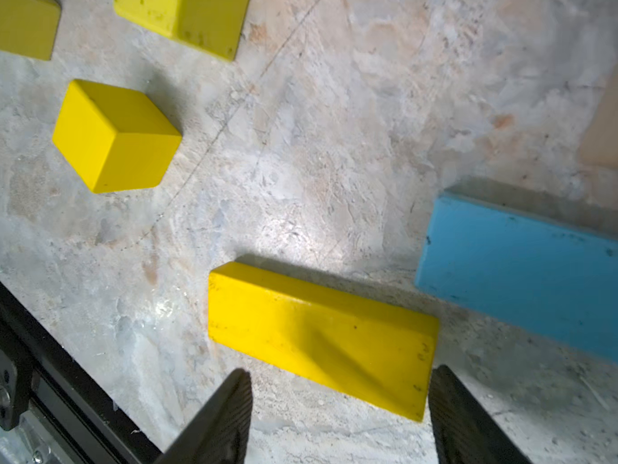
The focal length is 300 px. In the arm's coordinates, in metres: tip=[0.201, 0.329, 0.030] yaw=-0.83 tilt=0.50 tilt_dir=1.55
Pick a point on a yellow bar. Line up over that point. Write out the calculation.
Yellow bar: at (319, 341)
Going straight down, the gripper lands at: (343, 364)
Offset right in the image ≈ -0.009 m
Offset up in the image ≈ 0.007 m
Image right, in the arm's axes = (cos(yaw), sin(yaw)) = (cos(-0.83), sin(-0.83)) = (0.675, -0.738)
Image up, in the arm's axes = (-sin(yaw), cos(yaw)) = (0.738, 0.675)
Move = offset right × image right + offset up × image up = -0.009 × (0.675, -0.738) + 0.007 × (0.738, 0.675) = (-0.001, 0.011) m
Goal = tip + move = (0.201, 0.329) + (-0.001, 0.011) = (0.200, 0.340) m
Length of the move = √((-0.001)² + 0.011²) = 0.011 m
Lined up before the move (within 0.02 m)? 0.011 < 0.02, so yes
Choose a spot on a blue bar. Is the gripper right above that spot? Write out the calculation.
Blue bar: at (584, 289)
Going straight down, the gripper lands at: (343, 364)
Offset right in the image ≈ 0.064 m
Offset up in the image ≈ 0.035 m
Image right, in the arm's axes = (cos(yaw), sin(yaw)) = (cos(-0.83), sin(-0.83)) = (0.675, -0.738)
Image up, in the arm's axes = (-sin(yaw), cos(yaw)) = (0.738, 0.675)
Move = offset right × image right + offset up × image up = 0.064 × (0.675, -0.738) + 0.035 × (0.738, 0.675) = (0.069, -0.024) m
Goal = tip + move = (0.201, 0.329) + (0.069, -0.024) = (0.270, 0.305) m
Length of the move = √(0.069² + (-0.024)²) = 0.073 m
Lined up (within 0.02 m)? 0.073 ≥ 0.02, so no
